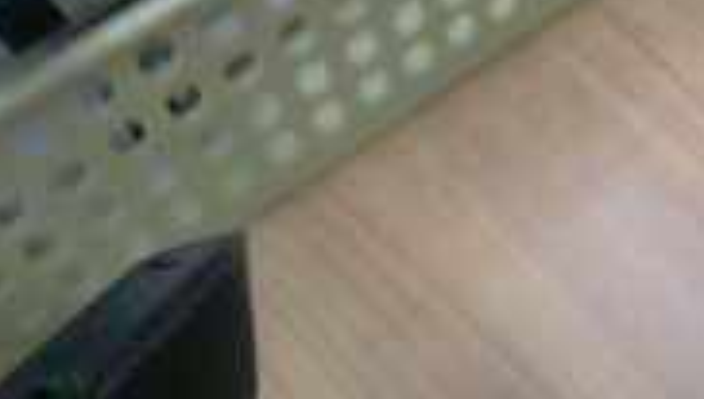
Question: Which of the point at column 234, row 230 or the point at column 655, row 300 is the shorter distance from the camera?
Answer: point at column 655, row 300

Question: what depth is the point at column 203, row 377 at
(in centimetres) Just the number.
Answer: 8.3

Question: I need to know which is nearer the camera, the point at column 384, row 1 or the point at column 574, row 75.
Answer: point at column 384, row 1

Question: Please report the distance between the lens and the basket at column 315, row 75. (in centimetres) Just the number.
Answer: 21.7

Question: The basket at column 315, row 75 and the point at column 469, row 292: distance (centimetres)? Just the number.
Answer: 6.7

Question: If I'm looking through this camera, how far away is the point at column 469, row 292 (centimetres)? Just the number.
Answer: 21.6

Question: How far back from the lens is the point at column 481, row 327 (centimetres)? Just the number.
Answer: 20.9

